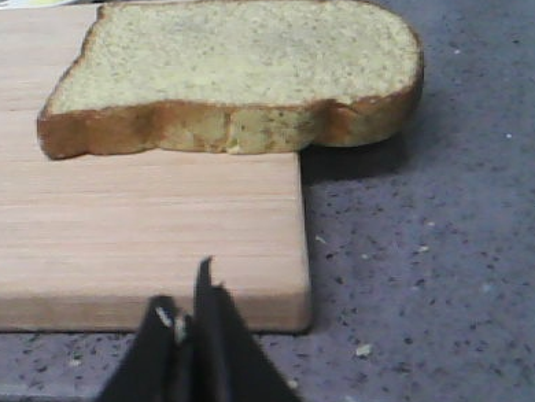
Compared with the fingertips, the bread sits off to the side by 2.1 centimetres to the right.
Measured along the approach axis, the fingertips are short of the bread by 15.6 centimetres.
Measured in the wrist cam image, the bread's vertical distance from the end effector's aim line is 1.1 centimetres up.
